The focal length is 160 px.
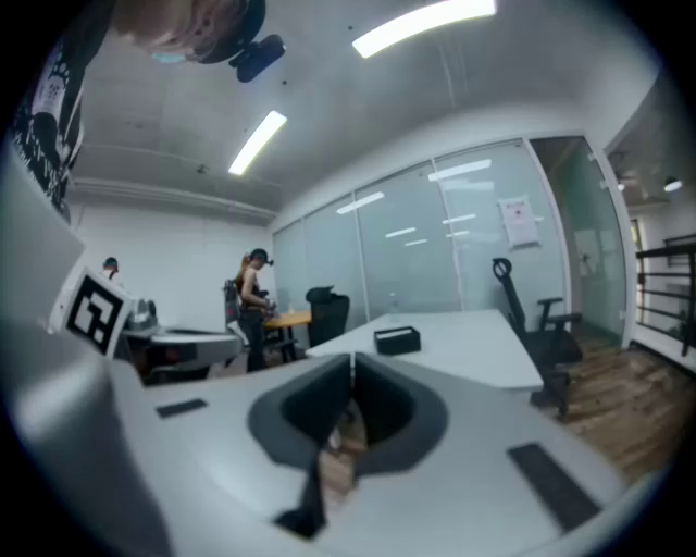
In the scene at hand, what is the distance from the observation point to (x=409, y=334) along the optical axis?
0.677m

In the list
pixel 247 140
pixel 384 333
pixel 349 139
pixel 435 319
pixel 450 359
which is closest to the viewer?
pixel 450 359

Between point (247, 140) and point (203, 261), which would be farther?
point (203, 261)

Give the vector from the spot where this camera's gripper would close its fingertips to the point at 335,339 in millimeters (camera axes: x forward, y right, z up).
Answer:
(872, -103, -355)

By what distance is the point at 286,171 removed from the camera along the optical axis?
9.331 ft

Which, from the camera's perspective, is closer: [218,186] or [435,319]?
[435,319]

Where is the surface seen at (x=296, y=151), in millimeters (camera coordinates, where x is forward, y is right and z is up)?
(2371, -993, 2156)

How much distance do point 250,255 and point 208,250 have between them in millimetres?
1791

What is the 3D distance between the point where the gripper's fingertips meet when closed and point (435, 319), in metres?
1.241

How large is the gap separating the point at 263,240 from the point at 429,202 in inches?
130.62

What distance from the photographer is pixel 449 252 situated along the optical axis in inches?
57.88

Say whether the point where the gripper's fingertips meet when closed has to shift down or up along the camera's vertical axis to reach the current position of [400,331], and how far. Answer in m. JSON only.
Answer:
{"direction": "down", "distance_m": 0.218}

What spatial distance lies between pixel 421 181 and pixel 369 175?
28.82 inches

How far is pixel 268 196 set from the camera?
11.123 ft

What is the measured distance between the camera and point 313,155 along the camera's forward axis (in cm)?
253.9

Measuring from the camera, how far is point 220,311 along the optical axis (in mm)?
2489

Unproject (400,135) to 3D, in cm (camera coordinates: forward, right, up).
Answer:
(170.0, 62.1, 182.2)

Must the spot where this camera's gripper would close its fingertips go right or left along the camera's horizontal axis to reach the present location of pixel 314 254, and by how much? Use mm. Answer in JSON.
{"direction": "left", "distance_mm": 605}

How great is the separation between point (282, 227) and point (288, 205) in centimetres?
48.2

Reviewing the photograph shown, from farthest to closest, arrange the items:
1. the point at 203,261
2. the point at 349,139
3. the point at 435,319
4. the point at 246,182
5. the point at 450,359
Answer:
the point at 246,182
the point at 203,261
the point at 349,139
the point at 435,319
the point at 450,359

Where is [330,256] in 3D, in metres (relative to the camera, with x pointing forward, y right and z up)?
(2.366, -0.338, 0.276)

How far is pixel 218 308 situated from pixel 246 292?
167.9 centimetres

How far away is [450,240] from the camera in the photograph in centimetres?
146.1

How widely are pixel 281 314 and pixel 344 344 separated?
63.90 inches

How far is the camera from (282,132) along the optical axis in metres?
1.928

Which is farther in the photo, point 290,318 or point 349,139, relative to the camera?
point 349,139

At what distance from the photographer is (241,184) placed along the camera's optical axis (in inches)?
113.75
